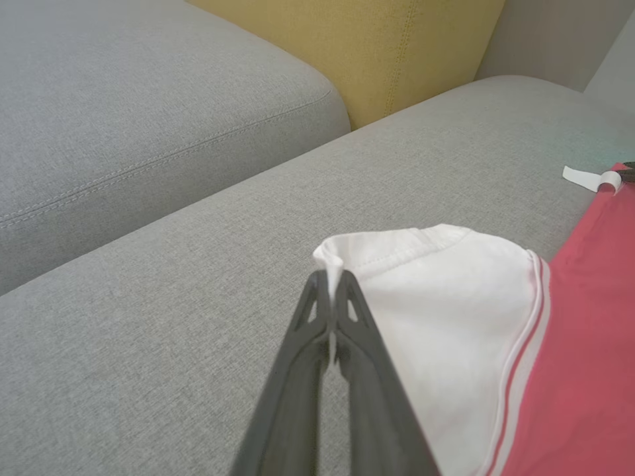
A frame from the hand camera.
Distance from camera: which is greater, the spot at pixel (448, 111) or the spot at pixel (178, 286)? the spot at pixel (448, 111)
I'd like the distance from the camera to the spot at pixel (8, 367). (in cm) approx. 17.6 cm
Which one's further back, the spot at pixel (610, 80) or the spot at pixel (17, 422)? the spot at pixel (610, 80)
